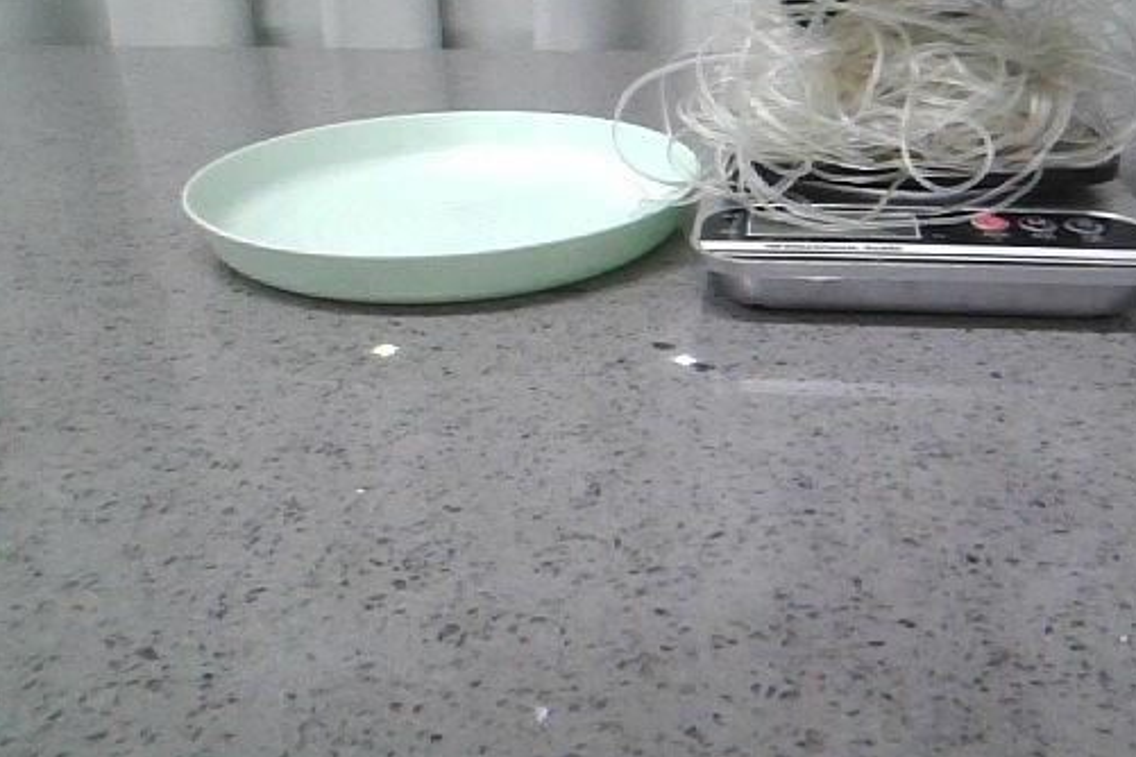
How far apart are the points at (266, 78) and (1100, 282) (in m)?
0.688
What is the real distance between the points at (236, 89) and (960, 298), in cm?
63.1
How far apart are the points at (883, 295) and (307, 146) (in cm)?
26.4
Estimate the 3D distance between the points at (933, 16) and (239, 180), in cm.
26.8
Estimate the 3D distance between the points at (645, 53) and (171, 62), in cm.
33.1
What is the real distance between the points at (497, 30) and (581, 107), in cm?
9.2
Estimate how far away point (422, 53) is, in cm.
76.9
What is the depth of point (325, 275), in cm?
33.7
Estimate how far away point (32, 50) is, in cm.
79.7
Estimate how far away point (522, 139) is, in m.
0.498
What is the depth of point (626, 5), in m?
0.808
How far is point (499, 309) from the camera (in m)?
0.348
